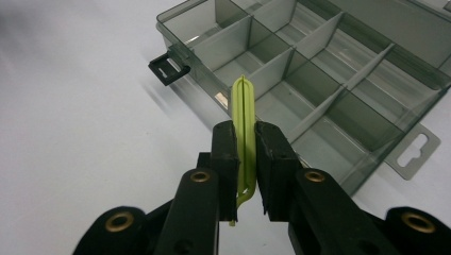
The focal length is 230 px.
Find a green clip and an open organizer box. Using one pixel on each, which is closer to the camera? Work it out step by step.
Green clip: pixel (244, 114), depth ≈ 8.9 cm
Open organizer box: pixel (319, 80), depth ≈ 17.5 cm
Depths: 8.9 < 17.5
Answer: green clip
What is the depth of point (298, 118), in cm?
19.7
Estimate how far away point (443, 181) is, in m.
0.173
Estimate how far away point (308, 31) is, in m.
0.241
